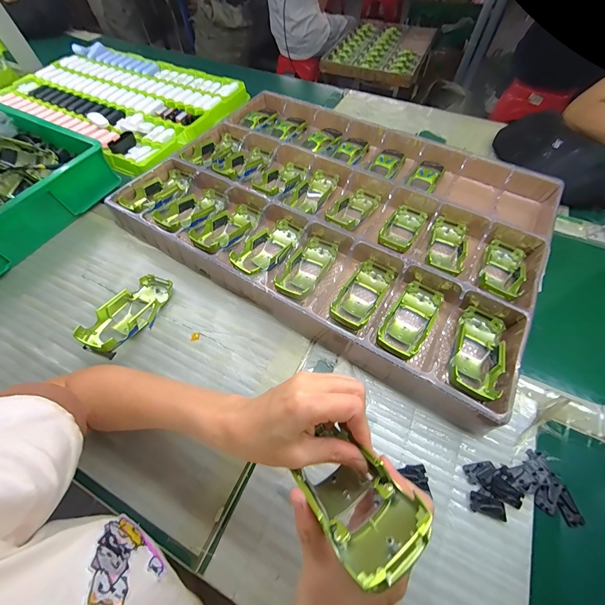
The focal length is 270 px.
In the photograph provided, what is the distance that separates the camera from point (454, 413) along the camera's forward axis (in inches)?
11.85

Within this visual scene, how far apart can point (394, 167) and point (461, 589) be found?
594 millimetres

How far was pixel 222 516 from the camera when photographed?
277 mm

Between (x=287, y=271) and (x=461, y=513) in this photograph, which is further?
(x=287, y=271)

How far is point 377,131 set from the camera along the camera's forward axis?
564 mm

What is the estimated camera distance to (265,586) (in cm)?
25.4

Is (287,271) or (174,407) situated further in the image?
(287,271)

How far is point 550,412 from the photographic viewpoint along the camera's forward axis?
12.27 inches

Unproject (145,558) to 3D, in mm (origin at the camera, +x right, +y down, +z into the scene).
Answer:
(-121, 196, 205)

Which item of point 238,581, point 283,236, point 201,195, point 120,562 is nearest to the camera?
point 120,562

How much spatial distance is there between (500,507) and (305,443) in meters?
0.240

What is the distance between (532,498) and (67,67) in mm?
1359

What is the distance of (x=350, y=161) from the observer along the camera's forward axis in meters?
0.527

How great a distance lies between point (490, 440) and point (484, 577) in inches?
4.83

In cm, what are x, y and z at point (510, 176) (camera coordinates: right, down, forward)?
(37.0, -22.4, 47.3)

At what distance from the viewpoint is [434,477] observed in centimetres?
29.0

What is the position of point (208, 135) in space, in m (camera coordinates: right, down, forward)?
(-0.198, -0.350, 0.559)

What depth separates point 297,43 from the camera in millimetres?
1513

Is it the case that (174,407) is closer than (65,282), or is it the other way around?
(174,407)

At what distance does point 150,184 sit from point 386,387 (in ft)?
1.754

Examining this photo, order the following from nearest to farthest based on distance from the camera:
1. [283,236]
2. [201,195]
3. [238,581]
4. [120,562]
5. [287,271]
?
[120,562]
[238,581]
[287,271]
[283,236]
[201,195]

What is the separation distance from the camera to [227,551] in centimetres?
26.4

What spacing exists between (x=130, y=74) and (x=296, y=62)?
4.045 feet
